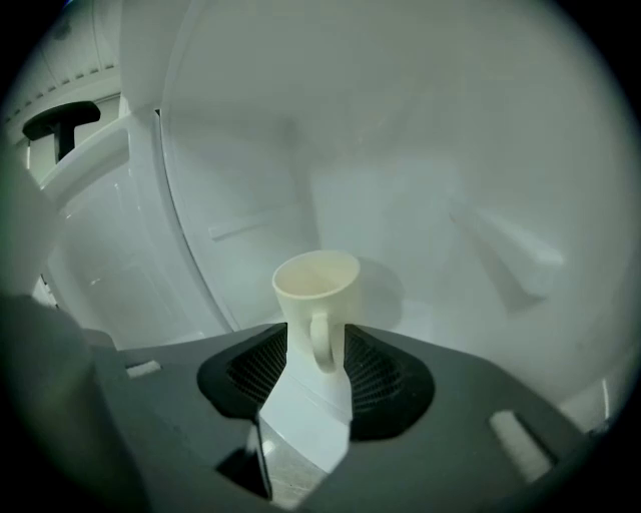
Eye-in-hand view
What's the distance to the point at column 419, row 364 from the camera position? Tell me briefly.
About 4.5 cm.
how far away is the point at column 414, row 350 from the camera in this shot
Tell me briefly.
Estimated at 5.4 cm.
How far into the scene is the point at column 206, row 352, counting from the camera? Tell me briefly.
Roughly 4.8 cm from the viewpoint.
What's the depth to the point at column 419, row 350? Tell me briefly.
I'd estimate 5.3 cm.
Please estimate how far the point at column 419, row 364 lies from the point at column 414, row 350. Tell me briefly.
Somewhere around 1.0 cm.
